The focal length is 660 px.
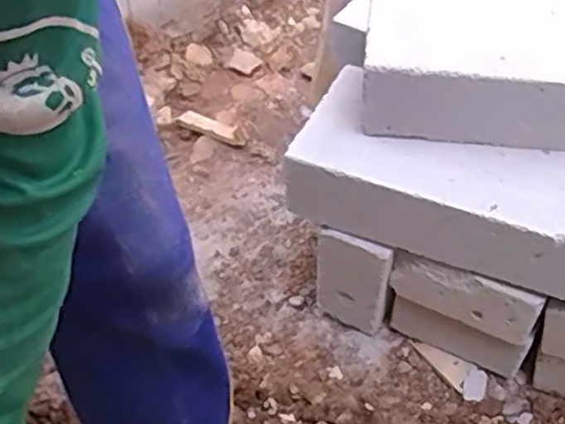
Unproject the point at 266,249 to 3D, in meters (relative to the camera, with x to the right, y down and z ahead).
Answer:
(-0.020, 0.067, 1.147)

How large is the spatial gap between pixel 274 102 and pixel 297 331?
674 millimetres

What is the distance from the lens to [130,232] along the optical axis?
1.706 ft

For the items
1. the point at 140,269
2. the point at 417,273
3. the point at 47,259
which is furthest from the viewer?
the point at 417,273

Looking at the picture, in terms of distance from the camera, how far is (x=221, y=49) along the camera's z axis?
1699 mm

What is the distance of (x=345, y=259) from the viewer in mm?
881

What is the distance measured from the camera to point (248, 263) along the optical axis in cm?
113.5

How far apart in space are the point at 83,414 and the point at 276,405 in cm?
35.7

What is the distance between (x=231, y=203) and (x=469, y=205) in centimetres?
61.8

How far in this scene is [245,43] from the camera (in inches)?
67.38

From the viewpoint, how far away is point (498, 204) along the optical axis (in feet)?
2.382

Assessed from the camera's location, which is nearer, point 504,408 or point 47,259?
point 47,259

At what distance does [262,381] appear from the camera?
97.7 centimetres

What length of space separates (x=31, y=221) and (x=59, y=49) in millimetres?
70

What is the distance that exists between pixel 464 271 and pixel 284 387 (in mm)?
330

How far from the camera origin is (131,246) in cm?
52.4

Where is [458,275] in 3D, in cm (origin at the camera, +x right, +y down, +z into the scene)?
(22.1, 7.9, 80.2)

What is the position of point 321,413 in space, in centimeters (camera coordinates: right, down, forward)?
(5.7, 28.3, 91.5)

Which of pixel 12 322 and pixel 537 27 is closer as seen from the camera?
pixel 12 322

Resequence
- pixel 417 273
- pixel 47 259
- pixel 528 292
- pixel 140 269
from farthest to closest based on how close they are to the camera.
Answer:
pixel 417 273, pixel 528 292, pixel 140 269, pixel 47 259

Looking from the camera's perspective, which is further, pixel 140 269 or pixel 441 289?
pixel 441 289

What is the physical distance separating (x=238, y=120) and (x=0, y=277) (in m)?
1.169

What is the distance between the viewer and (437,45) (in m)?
0.753
